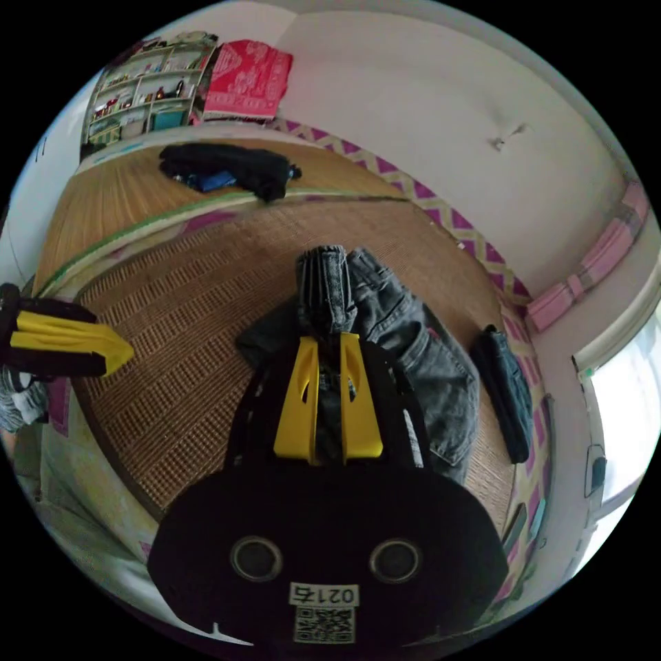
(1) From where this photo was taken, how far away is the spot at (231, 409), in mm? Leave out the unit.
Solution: 259
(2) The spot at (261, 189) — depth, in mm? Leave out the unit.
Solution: 509
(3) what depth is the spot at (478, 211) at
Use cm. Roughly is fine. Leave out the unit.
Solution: 144
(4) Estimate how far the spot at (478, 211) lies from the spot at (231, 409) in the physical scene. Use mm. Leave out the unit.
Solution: 2480
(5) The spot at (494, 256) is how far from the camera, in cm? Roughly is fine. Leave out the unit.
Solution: 159
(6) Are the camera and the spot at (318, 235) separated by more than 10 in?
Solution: yes
